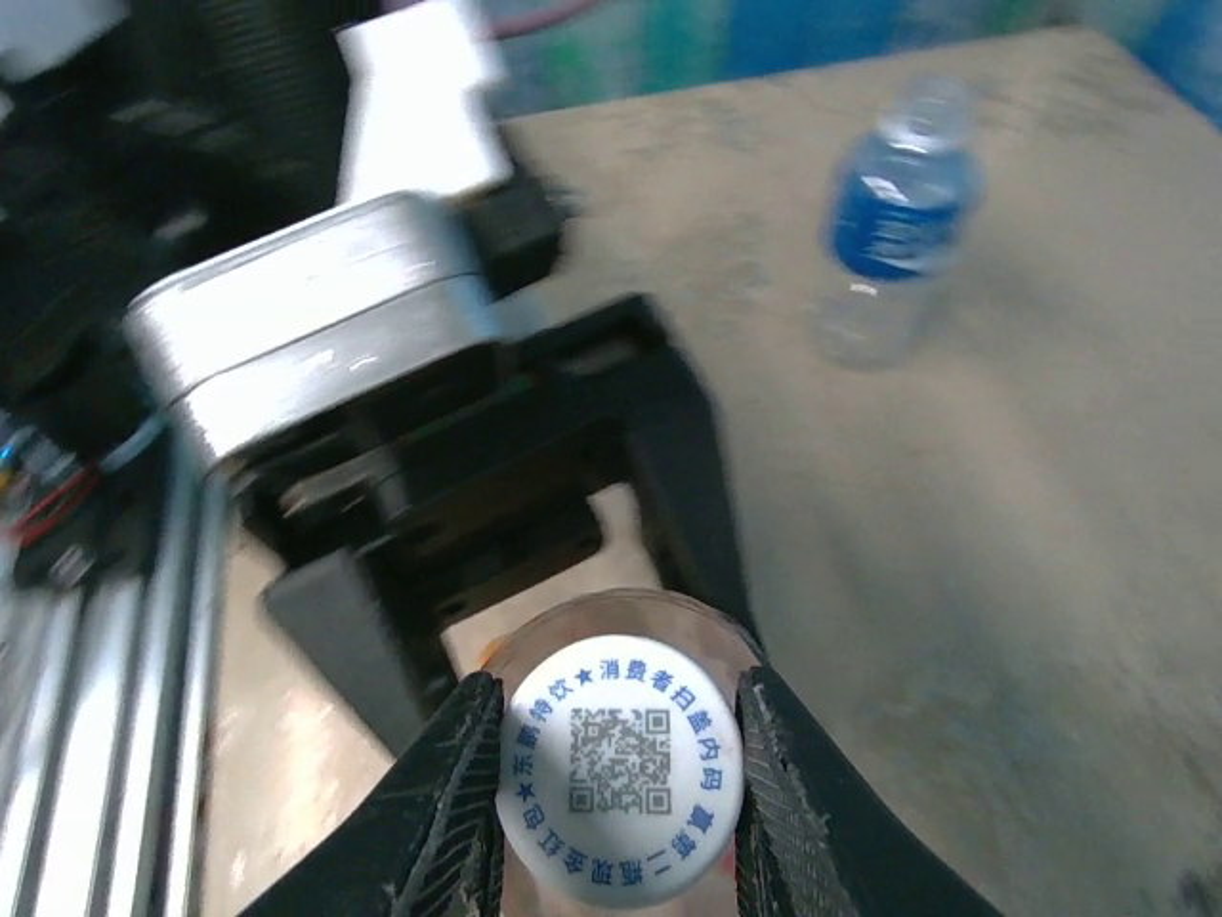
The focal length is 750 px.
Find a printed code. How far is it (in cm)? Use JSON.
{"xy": [621, 746], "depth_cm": 8.3}
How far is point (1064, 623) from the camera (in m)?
0.347
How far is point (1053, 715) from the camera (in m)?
0.324
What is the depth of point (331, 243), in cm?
9.4
